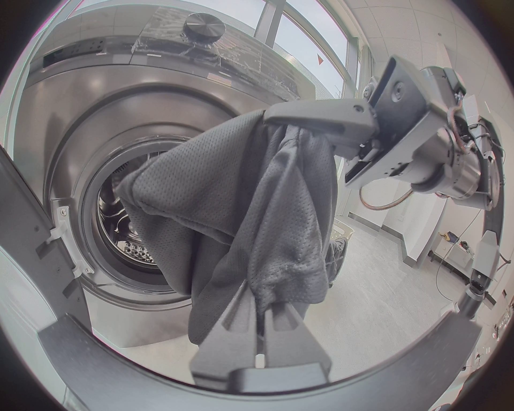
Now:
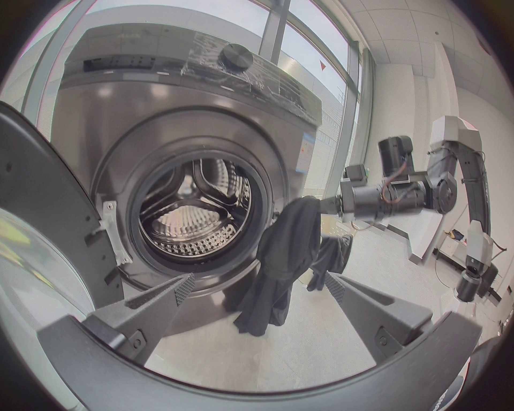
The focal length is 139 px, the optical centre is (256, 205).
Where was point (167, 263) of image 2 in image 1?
[133, 272]
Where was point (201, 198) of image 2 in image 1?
hidden
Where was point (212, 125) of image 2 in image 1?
[171, 109]
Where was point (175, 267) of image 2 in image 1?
[142, 277]
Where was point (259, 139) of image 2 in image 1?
hidden
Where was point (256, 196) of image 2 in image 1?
hidden
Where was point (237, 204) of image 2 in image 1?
hidden
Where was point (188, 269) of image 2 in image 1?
[156, 278]
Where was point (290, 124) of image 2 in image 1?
hidden
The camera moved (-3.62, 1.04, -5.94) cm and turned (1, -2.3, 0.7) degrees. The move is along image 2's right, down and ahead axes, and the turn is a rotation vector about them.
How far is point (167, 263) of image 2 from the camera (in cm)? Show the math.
Same point in image 1: (133, 272)
Lens distortion: too large to triangulate
Estimated depth ≈ 29.0 cm
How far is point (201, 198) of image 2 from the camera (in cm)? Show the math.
Same point in image 1: hidden, so can't triangulate
Estimated depth ≈ 54.9 cm
